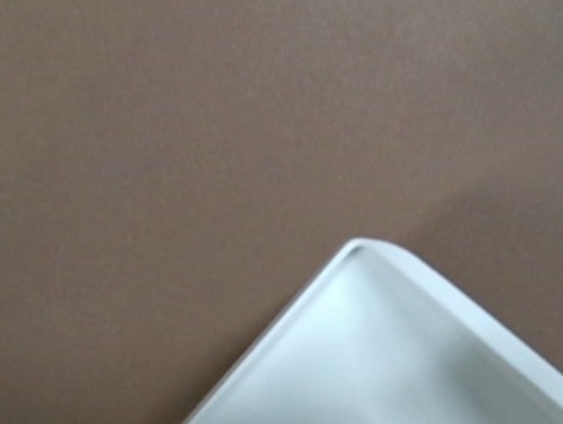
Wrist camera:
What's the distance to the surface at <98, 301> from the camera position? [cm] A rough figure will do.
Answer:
The camera is 24cm from the surface at <98, 301>.
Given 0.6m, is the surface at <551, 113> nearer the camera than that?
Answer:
yes
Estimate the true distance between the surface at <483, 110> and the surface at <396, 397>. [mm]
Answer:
Looks like 104mm.
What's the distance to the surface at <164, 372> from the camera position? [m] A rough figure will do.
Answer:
Depth: 0.25m.
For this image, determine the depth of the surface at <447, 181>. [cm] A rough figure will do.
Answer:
Its depth is about 25cm.
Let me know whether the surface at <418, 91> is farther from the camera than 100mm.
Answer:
yes
